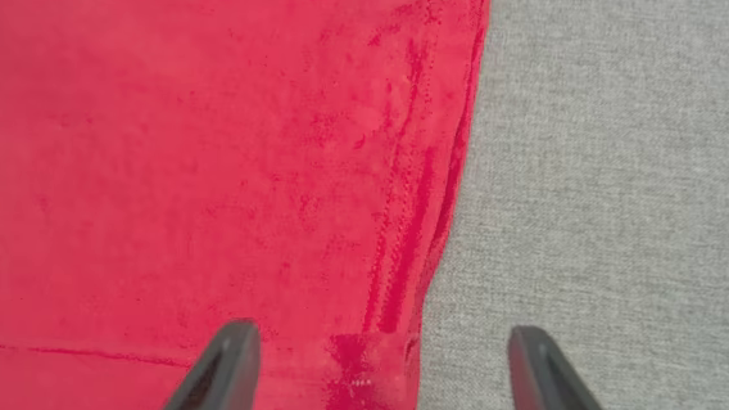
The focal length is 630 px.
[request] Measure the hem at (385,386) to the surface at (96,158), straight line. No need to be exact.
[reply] about 5 inches
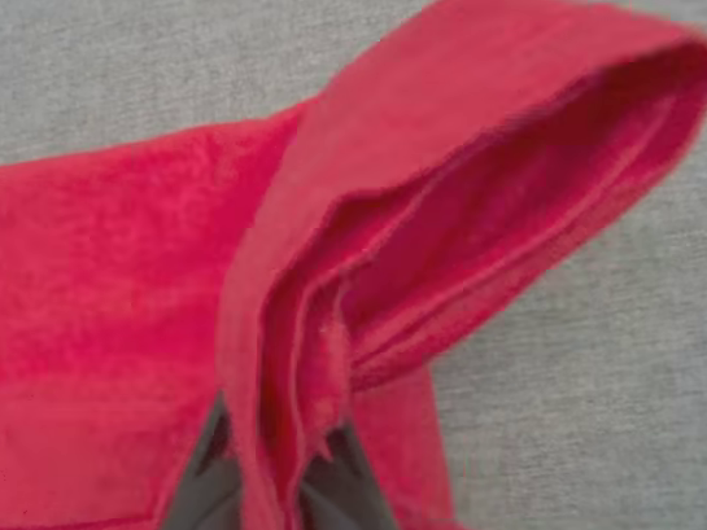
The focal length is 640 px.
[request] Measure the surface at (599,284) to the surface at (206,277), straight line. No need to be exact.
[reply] about 4 inches
